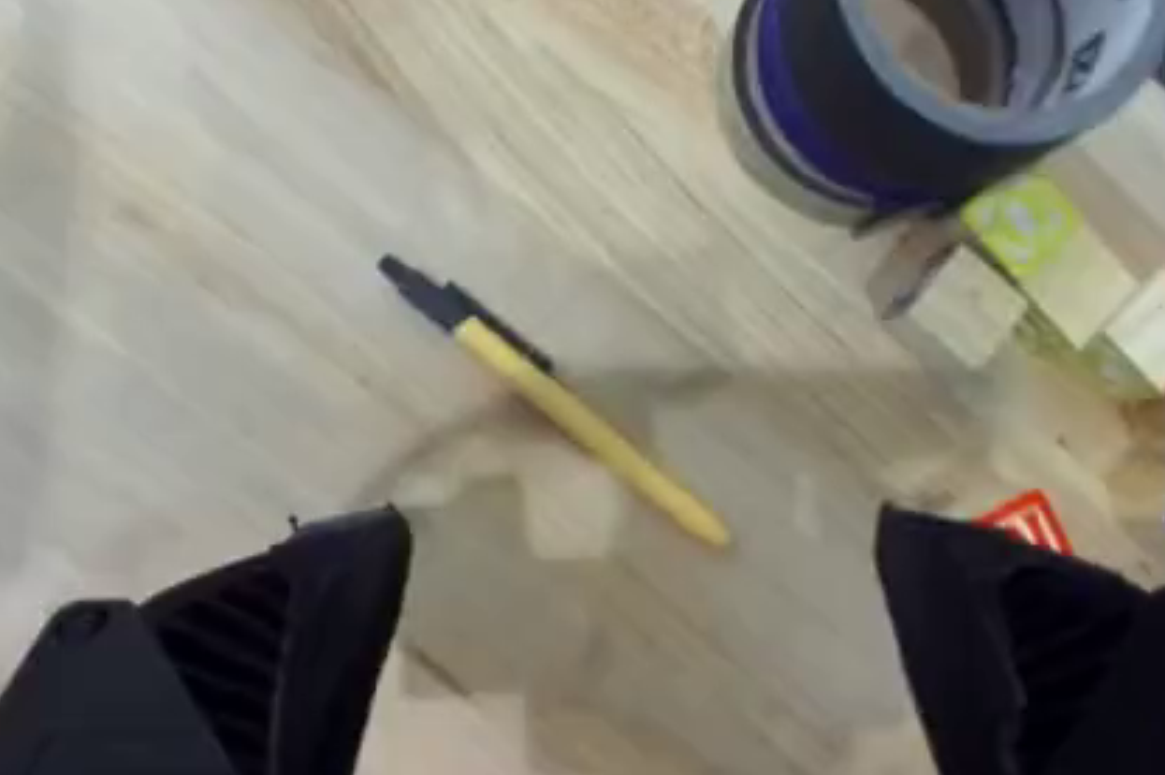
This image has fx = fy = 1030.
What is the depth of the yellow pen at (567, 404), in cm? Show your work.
Physical size ≈ 14.4 cm
Opposite edges: (389, 256), (728, 538)
Size in pixels = √((728 − 389)² + (538 − 256)²) = 441 px
Distance = focal length × physical size / size in pixels = 1030 × 14.4 / 441 = 33.6 cm
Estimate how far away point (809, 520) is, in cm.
35.2
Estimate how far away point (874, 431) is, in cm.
35.5
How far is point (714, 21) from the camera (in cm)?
35.1
